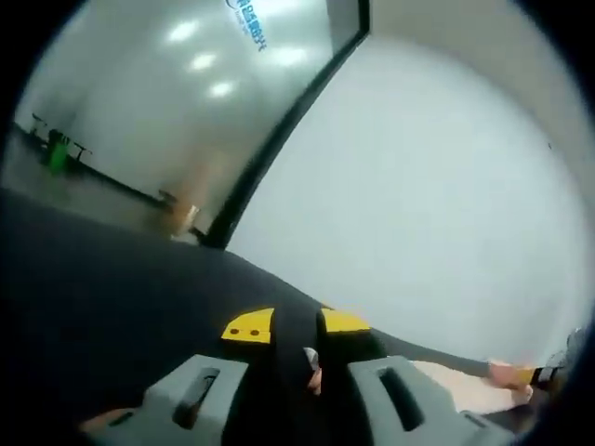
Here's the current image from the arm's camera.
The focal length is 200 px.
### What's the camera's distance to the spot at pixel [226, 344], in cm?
7.1 cm

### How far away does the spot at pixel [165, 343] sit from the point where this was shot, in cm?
9.8 cm

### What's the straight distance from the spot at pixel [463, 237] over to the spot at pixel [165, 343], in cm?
77.2 cm

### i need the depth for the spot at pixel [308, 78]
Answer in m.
0.667 m

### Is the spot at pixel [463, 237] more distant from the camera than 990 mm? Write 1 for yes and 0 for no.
0

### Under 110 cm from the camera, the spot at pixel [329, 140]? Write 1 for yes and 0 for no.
1

